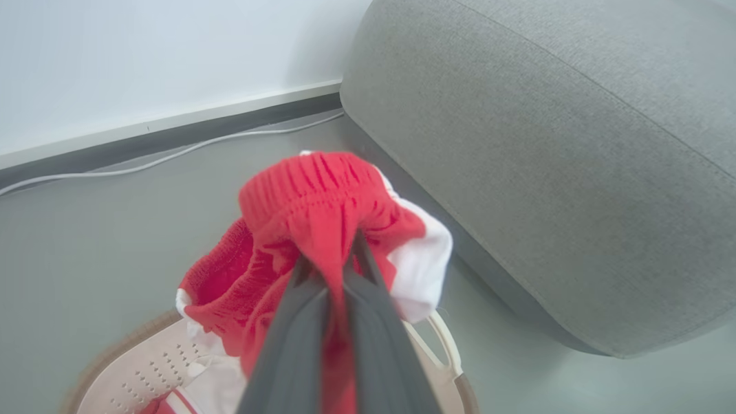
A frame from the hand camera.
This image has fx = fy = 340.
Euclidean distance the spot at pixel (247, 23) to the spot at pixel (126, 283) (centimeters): 42.3
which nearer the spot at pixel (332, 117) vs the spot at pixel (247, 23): spot at pixel (247, 23)
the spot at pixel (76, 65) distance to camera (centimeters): 40.1
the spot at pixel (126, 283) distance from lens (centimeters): 39.6
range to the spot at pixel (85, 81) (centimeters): 42.2
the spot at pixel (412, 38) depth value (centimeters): 43.3
